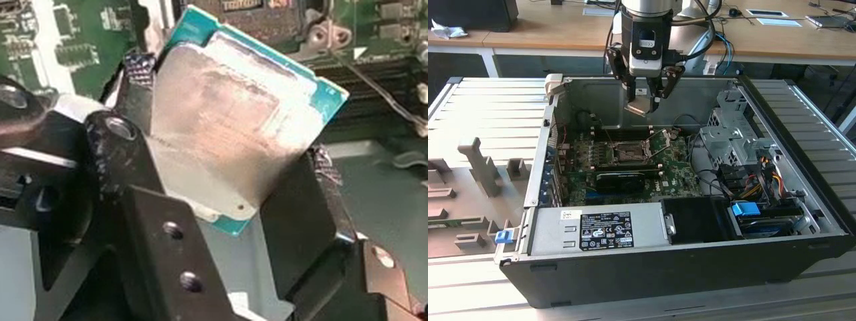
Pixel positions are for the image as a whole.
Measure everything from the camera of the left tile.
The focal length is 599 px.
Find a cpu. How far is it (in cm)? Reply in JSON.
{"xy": [229, 120], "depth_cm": 14.2}
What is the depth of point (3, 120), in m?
0.097
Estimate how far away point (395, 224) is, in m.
0.281
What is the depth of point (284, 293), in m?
0.131
